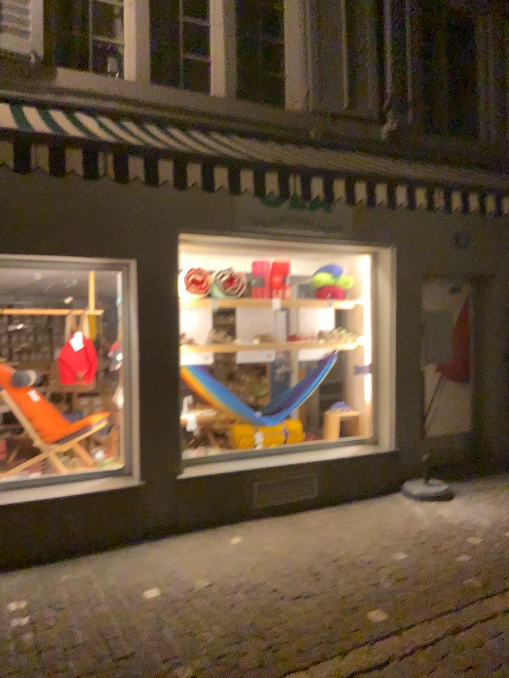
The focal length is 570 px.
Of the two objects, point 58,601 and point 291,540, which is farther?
point 291,540

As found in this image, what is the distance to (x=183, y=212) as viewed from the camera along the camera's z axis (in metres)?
4.66

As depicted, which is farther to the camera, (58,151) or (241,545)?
(241,545)

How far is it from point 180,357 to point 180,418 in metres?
0.50

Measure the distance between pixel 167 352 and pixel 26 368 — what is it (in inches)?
43.2

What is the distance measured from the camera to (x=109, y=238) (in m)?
4.43

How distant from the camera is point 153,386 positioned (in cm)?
474

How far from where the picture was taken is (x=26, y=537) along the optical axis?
4.09 meters

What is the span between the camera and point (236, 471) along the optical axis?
15.8ft

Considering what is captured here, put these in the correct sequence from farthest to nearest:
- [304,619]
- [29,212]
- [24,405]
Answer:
[24,405]
[29,212]
[304,619]

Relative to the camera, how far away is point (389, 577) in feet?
12.4

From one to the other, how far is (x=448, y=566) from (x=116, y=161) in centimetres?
335

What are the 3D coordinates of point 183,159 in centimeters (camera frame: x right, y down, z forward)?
(-41, -102, 336)

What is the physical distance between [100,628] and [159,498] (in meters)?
1.38

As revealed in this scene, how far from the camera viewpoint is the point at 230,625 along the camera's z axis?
3238 millimetres

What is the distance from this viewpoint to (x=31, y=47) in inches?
160

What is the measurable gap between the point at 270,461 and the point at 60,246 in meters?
2.48

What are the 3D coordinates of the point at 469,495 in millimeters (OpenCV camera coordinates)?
(1871, 1420, 4945)

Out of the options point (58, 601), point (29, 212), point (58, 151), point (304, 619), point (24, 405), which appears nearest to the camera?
point (58, 151)

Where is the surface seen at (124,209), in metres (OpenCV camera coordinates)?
(-1.00, -0.95, 4.45)

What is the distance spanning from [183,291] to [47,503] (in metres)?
1.88

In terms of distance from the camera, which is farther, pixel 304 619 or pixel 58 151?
pixel 304 619

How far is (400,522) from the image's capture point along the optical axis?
4582 millimetres
